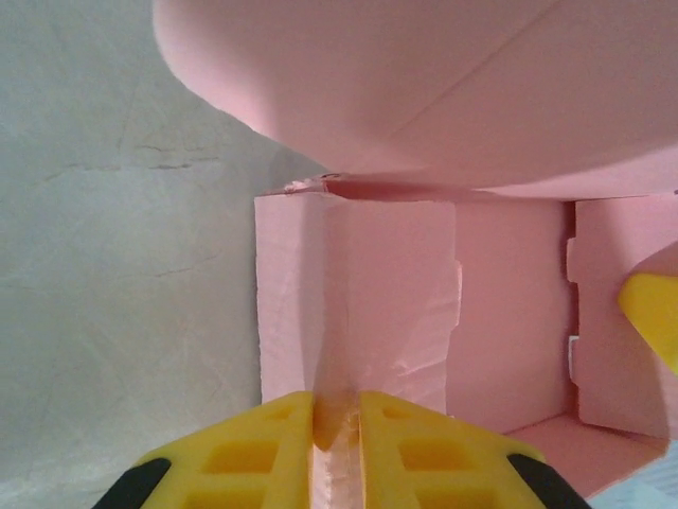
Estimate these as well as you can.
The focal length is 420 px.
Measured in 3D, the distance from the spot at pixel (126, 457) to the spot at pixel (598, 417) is 18.4 centimetres.
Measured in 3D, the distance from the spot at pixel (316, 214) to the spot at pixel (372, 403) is 4.0 centimetres.
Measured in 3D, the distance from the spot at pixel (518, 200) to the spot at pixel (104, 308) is 14.5 centimetres.
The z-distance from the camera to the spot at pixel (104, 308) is 10.1 centimetres.
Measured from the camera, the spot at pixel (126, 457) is 10.8 centimetres away.
